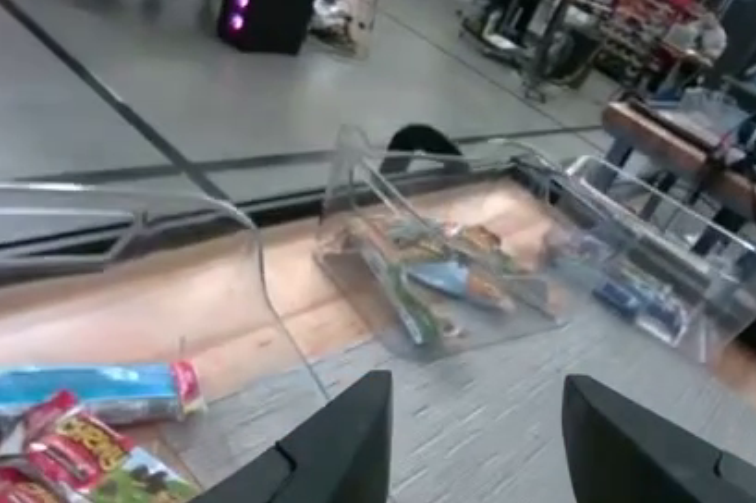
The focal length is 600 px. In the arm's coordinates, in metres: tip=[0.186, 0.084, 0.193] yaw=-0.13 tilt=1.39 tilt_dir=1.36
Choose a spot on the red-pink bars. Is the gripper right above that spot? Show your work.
Red-pink bars: at (23, 453)
Spot straight below the gripper: below the picture
Error right in the picture ≈ -0.124 m
Error up in the picture ≈ 0.101 m
Picture right, in the arm's axes = (cos(yaw), sin(yaw)) = (cos(-0.13), sin(-0.13)) = (0.992, -0.130)
Picture up, in the arm's axes = (-sin(yaw), cos(yaw)) = (0.130, 0.992)
Move = error right × picture right + error up × picture up = -0.124 × (0.992, -0.130) + 0.101 × (0.130, 0.992) = (-0.110, 0.116) m
Goal = tip + move = (0.186, 0.084) + (-0.110, 0.116) = (0.076, 0.200) m
Length of the move = √((-0.110)² + 0.116²) = 0.160 m
Lined up (within 0.02 m)? 0.160 ≥ 0.02, so no
